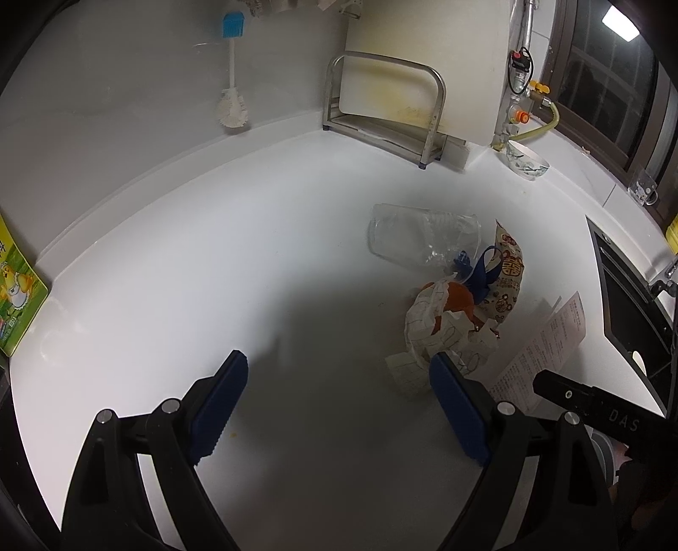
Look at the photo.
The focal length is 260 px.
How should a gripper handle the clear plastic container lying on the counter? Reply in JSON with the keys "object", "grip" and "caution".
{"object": "clear plastic container", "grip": "gentle, around its sides", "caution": "thin plastic may crush if squeezed hard"}

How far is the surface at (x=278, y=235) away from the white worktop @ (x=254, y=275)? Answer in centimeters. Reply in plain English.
About 5.3 centimeters, straight-line.

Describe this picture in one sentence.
A gripper with two dark fingers reaches over a white kitchen counter holding crumpled wrappers, a clear plastic container and a printed paper slip, with a sink and window to the right.

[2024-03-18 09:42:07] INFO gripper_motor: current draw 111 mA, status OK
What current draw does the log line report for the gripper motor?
The log reports a current draw of 111 mA.

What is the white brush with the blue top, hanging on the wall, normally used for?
Scrubbing and cleaning

